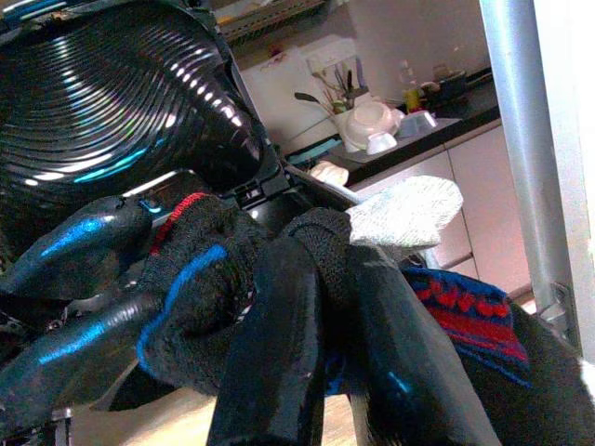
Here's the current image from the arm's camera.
[request] Where along the depth axis is point x=452, y=196, counting from the camera? No need to be exact.
[reply] 5 inches from the camera.
[request] Let me know the depth of point x=128, y=203. No need to be exact.
[reply] Roughly 5 inches.
[request] What depth does the camera see point x=199, y=39 at? No need to be exact.
[reply] Roughly 22 inches.
